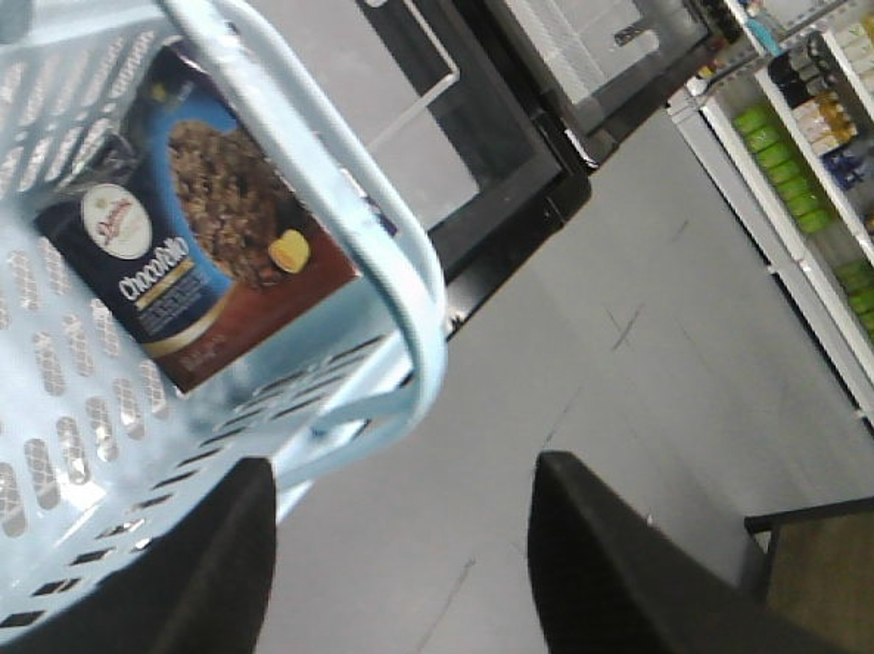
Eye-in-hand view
I need to move sideways to line up with the cookies seen at column 196, row 221, and the move is 10.2 centimeters to the left.
Distance from the claw tips to the light blue basket seen at column 42, row 399 is estimated at 31.3 centimeters.
